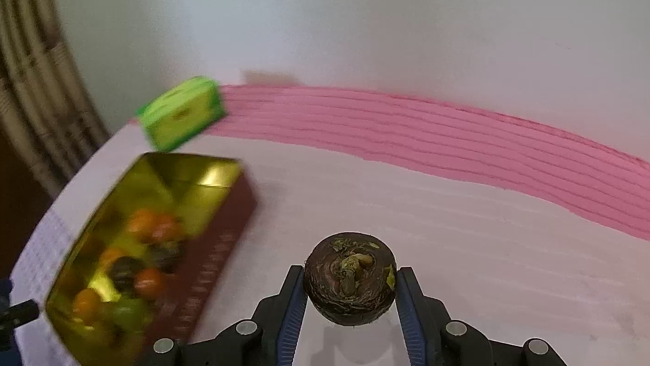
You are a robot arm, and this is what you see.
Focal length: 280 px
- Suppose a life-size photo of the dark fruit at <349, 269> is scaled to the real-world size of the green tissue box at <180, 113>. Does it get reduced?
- no
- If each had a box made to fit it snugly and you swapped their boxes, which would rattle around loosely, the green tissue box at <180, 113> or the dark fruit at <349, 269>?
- the dark fruit
